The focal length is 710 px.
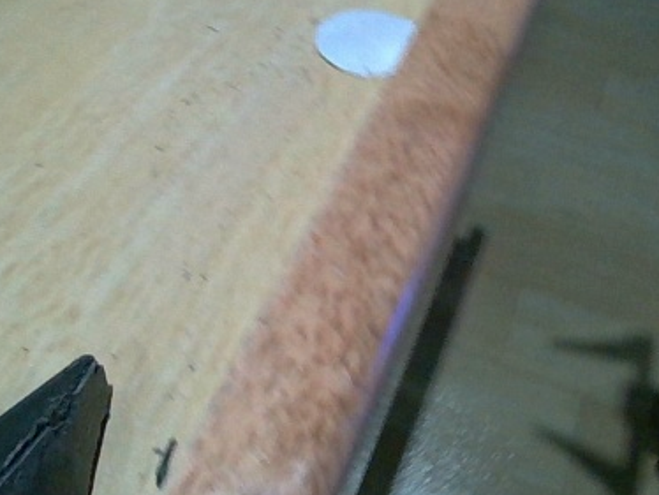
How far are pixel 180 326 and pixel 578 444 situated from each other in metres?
0.774

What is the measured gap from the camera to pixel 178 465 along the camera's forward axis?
0.094 m

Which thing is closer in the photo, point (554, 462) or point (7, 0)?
point (7, 0)

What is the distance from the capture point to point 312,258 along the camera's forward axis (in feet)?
0.378

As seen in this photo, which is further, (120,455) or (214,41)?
(214,41)

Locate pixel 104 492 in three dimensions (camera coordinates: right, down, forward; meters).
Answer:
(-0.032, 0.035, 0.099)

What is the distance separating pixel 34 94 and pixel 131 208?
4.5cm

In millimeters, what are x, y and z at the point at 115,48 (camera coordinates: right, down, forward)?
(-51, -48, 168)

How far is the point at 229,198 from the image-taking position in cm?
13.5

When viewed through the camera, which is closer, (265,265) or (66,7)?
(265,265)

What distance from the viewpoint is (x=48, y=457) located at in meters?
0.083

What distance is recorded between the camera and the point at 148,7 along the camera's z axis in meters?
0.179

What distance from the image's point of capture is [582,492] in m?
0.768

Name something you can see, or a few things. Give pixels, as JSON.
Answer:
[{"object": "white round sticker", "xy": [365, 44]}]

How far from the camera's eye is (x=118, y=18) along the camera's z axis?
176 millimetres

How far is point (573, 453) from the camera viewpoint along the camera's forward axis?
789 mm

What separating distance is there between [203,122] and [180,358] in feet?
0.191

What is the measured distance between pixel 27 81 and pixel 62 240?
5.1 centimetres
